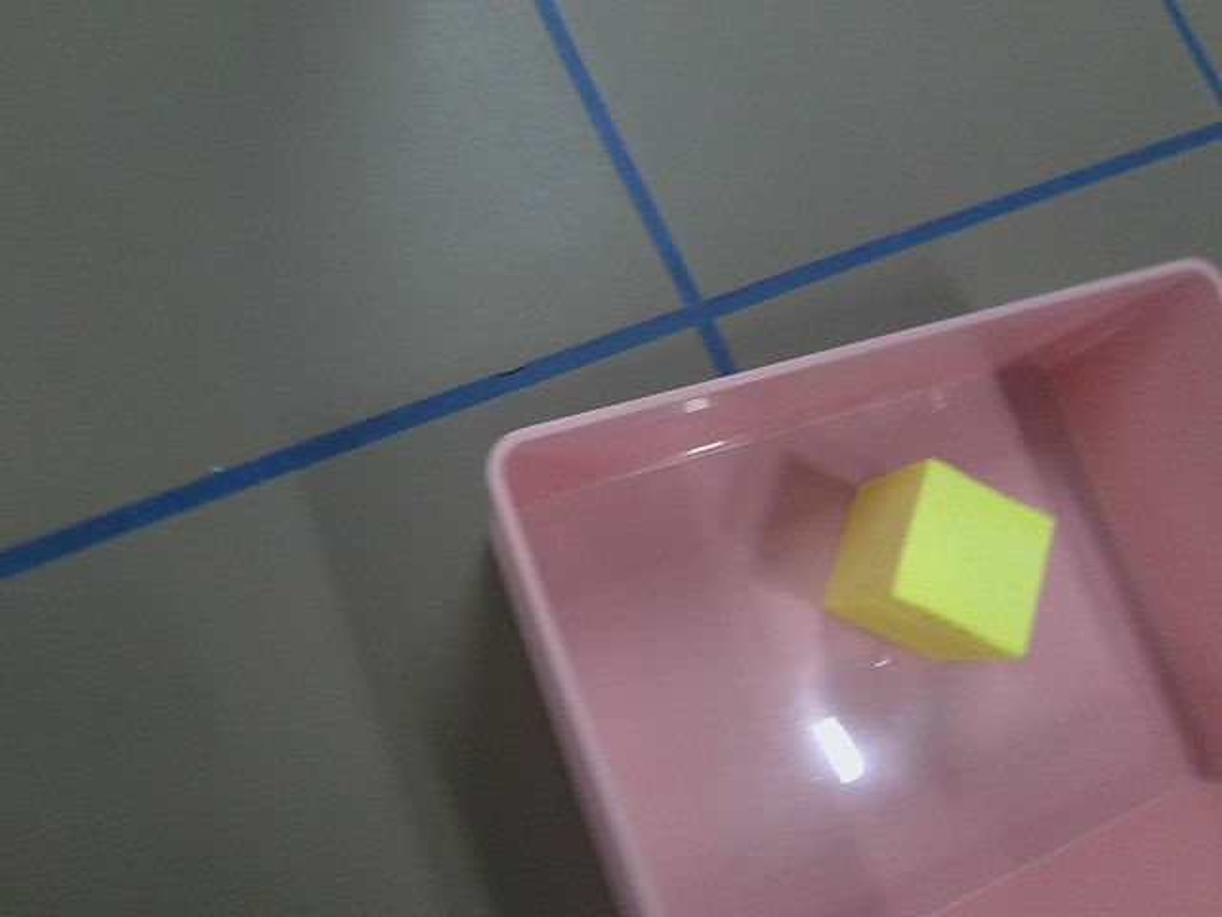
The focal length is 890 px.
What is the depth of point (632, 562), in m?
0.385
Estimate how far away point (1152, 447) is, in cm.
41.0
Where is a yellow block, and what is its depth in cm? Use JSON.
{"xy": [940, 562], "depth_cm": 35.8}
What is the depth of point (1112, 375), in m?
0.418
